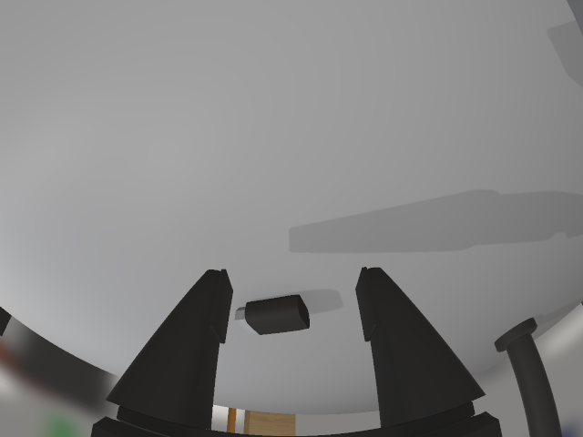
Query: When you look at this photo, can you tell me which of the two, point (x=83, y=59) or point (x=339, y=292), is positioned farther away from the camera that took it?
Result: Point (x=339, y=292)
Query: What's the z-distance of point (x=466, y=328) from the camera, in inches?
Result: 8.7 inches
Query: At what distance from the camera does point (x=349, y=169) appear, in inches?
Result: 3.9 inches
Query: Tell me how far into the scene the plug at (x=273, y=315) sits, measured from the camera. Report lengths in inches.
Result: 5.6 inches
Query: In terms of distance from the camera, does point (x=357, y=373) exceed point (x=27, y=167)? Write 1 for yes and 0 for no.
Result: 1
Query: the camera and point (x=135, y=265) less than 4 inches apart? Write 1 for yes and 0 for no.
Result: 0
